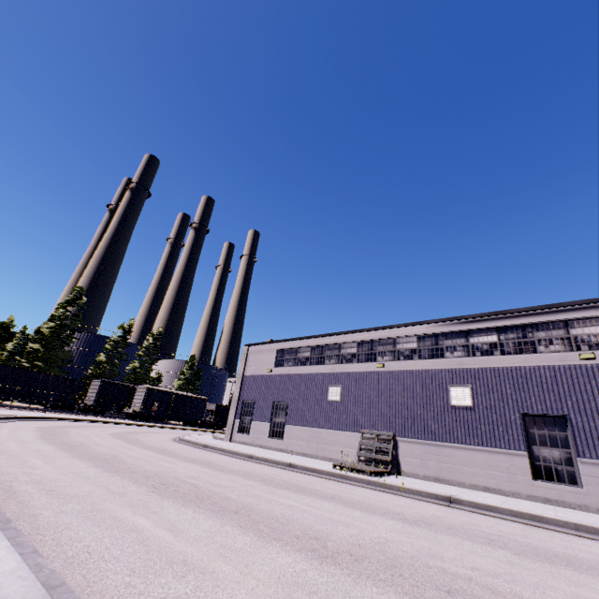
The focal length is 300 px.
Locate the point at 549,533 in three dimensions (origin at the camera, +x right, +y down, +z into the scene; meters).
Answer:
(6.53, 6.09, 7.82)

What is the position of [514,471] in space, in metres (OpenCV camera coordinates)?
(8.76, 7.01, 12.22)

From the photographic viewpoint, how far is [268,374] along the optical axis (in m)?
23.6

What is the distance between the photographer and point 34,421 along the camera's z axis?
21.6 meters

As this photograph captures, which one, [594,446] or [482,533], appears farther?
[594,446]

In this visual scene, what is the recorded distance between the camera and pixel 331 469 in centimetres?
1360

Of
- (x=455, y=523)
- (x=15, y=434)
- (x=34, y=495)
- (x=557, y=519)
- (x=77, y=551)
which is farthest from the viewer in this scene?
(x=15, y=434)

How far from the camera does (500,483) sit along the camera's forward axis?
1235cm

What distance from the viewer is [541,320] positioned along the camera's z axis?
1358 cm

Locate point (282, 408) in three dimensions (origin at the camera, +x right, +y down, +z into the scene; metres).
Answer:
(-1.25, 7.86, 21.59)

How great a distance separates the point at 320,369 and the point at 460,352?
28.8 feet

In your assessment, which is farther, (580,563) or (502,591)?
(580,563)

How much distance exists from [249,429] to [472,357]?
53.7ft

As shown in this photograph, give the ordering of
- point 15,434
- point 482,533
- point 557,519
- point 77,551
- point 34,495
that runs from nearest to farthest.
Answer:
point 77,551 < point 34,495 < point 482,533 < point 557,519 < point 15,434

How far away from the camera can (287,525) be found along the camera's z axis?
551cm

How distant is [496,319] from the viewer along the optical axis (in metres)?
14.8

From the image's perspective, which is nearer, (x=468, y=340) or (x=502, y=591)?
(x=502, y=591)

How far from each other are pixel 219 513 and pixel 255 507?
1016 mm

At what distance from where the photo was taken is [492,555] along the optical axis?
5.36 meters

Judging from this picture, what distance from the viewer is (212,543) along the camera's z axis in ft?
13.9

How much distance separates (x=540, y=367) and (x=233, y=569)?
14.6m

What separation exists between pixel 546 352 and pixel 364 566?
13.5 meters

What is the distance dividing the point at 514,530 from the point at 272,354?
722 inches
